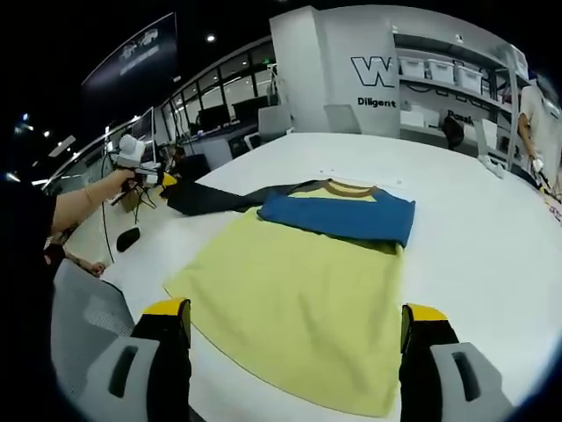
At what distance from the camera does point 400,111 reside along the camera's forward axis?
4.730ft

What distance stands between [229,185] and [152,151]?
37.8cm

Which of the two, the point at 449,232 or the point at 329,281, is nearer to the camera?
the point at 329,281

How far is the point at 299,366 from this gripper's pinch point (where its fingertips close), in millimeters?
104

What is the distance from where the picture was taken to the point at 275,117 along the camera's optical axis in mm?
2154

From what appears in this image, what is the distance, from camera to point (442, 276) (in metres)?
0.200

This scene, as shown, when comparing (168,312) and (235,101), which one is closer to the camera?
(168,312)

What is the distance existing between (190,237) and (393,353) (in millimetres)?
426

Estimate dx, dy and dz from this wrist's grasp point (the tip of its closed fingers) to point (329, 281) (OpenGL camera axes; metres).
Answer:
(0.041, -0.029, -0.111)

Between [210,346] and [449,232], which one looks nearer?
[210,346]

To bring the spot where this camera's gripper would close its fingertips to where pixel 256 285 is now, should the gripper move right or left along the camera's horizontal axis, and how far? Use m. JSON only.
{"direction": "left", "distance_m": 0.060}

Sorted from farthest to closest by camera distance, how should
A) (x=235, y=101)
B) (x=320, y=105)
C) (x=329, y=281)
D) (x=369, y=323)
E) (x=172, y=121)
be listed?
(x=172, y=121) → (x=235, y=101) → (x=320, y=105) → (x=329, y=281) → (x=369, y=323)

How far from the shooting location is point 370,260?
10.00 inches

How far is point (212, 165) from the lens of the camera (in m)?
2.311

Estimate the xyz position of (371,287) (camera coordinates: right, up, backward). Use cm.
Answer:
(10.6, -8.9, -21.9)

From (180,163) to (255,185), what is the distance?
2.602 m

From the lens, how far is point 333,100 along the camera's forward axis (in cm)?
220.0

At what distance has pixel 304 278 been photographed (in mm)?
251

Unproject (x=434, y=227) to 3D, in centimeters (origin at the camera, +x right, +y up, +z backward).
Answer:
(28.0, -1.4, -28.3)

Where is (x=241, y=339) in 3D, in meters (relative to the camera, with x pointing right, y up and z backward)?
(-0.060, -0.146, -0.185)

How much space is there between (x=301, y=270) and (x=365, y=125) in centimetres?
262.6

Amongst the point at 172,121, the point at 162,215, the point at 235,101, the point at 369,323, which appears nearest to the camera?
the point at 369,323

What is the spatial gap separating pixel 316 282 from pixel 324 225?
11.9 cm

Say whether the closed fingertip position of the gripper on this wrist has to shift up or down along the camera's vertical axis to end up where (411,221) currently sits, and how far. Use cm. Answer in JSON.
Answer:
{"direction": "up", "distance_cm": 5.2}

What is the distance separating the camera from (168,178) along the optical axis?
399mm

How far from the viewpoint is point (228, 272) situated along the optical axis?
10.97 inches

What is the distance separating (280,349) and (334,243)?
0.605 feet
